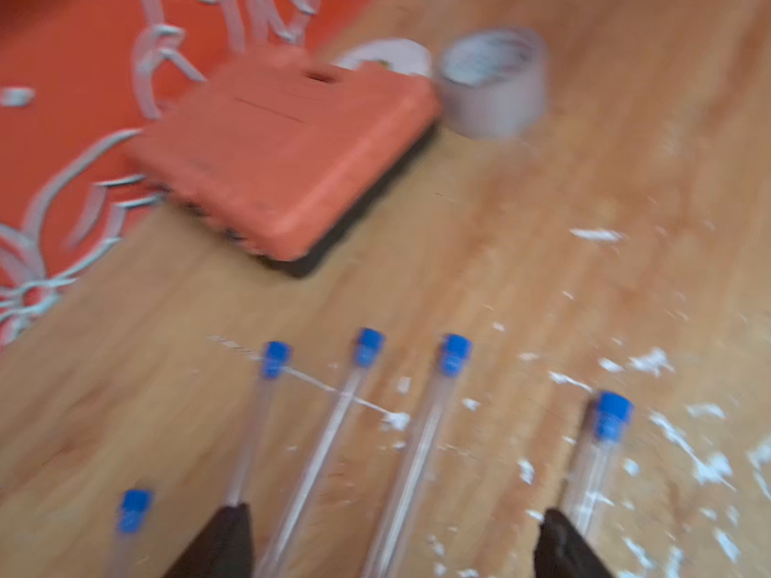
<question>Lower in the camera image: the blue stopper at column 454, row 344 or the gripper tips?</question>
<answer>The gripper tips</answer>
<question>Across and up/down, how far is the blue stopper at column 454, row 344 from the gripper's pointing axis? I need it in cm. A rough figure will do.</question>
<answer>Right: 4 centimeters and down: 8 centimeters</answer>
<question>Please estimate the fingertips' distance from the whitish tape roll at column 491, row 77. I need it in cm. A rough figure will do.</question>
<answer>37 centimeters</answer>
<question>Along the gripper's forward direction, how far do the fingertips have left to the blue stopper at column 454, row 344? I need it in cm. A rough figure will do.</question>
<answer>17 centimeters</answer>
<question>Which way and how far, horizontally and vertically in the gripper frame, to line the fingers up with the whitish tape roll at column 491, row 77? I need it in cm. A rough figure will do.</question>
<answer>Right: 8 centimeters and up: 5 centimeters</answer>
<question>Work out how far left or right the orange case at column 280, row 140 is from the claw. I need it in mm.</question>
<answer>Left: 97 millimeters</answer>
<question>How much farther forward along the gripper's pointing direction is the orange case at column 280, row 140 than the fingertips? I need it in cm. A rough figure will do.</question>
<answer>33 centimeters</answer>
